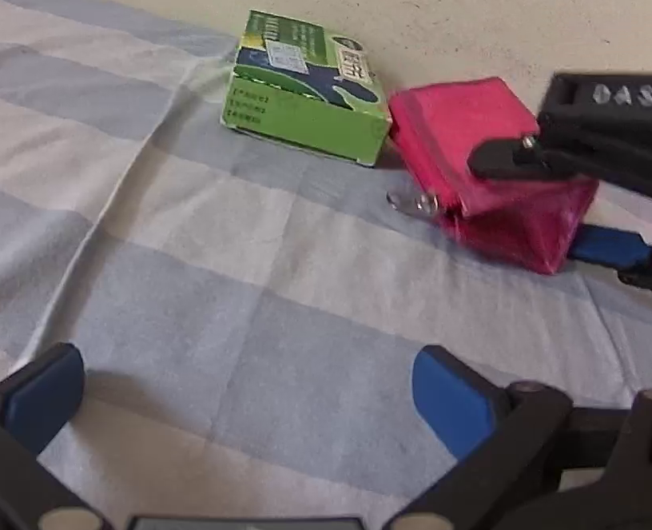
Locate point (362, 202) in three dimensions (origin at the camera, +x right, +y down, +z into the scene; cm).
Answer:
(1.6, -2.7, 26.3)

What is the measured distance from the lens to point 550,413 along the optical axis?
0.306 ft

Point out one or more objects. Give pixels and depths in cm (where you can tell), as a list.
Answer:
- sheet [116,195]: 21.4 cm
- green box [308,87]: 27.4 cm
- pouch [468,147]

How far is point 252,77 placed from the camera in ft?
0.871

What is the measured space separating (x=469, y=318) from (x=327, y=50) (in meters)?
0.185

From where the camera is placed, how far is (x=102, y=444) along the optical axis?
0.462ft

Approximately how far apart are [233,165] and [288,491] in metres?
0.151

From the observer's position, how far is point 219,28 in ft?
1.287

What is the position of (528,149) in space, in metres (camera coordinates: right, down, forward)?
(0.081, -0.044, 0.224)

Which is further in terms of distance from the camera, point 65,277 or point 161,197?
point 161,197

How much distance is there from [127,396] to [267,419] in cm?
4.0

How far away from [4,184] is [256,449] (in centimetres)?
13.7

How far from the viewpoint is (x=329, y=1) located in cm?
37.4

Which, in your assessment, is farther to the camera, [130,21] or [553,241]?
[130,21]

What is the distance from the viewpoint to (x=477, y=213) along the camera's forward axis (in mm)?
241

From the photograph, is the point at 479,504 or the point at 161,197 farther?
the point at 161,197

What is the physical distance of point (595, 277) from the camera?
27.9cm

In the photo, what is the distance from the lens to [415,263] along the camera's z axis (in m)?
0.242
